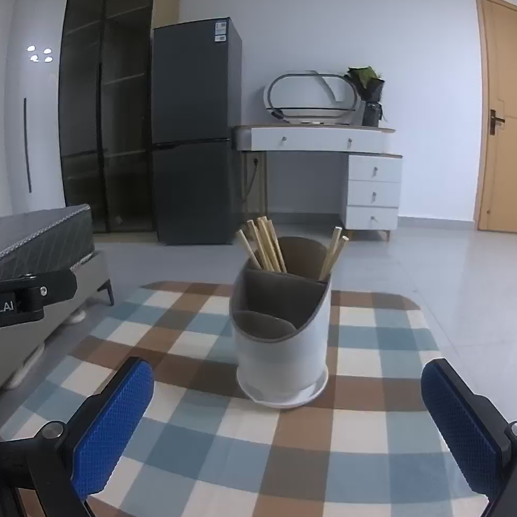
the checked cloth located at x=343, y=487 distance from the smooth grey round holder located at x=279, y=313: 20.4cm
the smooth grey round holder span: 20.1cm
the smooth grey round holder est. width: 10.4cm
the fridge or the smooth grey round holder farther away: the fridge
